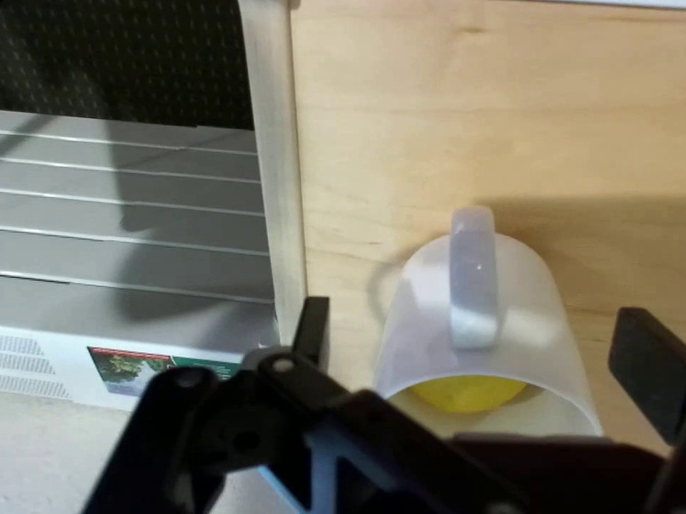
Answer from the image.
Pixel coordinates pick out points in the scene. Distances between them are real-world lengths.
Straight-line distance, the spot at pixel <584, 425> to the spot at pixel <153, 238>: 585 mm.
The camera depth at the spot at pixel <209, 94> is 1085 mm.
The actual distance between the spot at pixel <31, 132> and the spot at pixel <164, 68> is close to 283 mm.
Between the spot at pixel <164, 68> and the spot at pixel <31, 132>, the one lying at greater depth is the spot at pixel <164, 68>.
From the lens, the spot at pixel <139, 100> is about 1124 mm away.
In the depth comparison of the spot at pixel <439, 345> and the spot at pixel <153, 238>, the closer one is the spot at pixel <439, 345>.
The estimated depth of the spot at pixel <584, 425> from the camera is 215 mm.
